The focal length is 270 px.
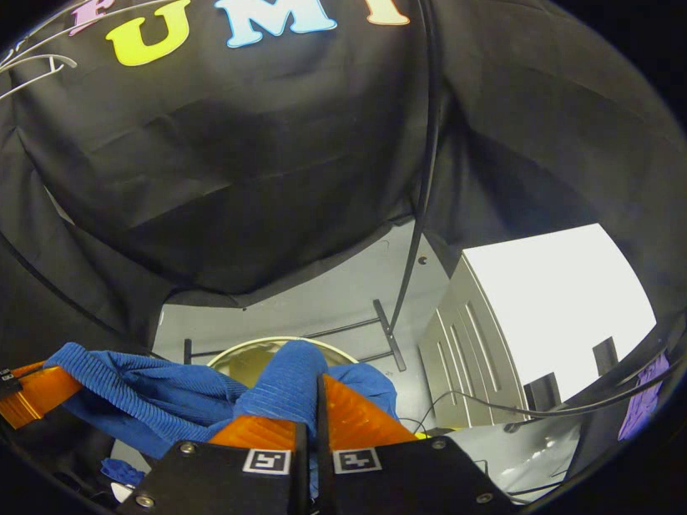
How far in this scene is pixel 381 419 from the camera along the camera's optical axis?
3.78 inches

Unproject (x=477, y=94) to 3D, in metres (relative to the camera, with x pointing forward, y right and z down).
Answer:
(0.709, 0.514, -0.666)

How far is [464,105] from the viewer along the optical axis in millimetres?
806

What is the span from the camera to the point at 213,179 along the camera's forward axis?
815 millimetres

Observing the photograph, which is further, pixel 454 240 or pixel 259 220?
pixel 454 240

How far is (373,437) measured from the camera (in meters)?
0.081

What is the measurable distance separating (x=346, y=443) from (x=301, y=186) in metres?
0.992

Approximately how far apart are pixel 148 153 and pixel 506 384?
1.226 meters

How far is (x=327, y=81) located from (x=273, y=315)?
3.567 ft

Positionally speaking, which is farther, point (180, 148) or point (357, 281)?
point (357, 281)

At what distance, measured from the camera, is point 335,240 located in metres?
1.298

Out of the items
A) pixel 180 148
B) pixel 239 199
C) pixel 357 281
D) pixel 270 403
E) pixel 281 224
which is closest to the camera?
pixel 270 403

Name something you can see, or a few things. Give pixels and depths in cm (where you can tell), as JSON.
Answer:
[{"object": "white cabinet", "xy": [526, 301], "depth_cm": 46.1}, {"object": "hamper", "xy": [267, 341]}]

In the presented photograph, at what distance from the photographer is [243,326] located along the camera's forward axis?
1.099 m

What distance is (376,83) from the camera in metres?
0.752

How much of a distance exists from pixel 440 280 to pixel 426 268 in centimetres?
9.5

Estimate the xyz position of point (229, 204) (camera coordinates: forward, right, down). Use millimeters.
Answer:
(903, -418, -227)

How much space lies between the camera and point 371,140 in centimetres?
93.7
